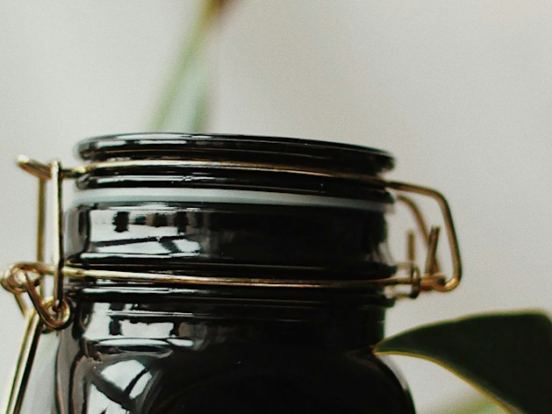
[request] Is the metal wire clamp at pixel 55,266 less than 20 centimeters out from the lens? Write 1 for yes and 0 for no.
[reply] 0
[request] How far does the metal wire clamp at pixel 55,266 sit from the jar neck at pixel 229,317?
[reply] About 4.2 centimeters apart.
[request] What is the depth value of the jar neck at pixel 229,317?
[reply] Its depth is about 42.2 centimeters.
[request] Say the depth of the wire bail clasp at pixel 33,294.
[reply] Roughly 44.1 centimeters from the viewpoint.
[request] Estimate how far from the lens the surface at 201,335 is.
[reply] It's about 42.1 centimeters away.
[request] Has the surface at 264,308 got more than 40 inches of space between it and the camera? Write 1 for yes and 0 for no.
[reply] 0
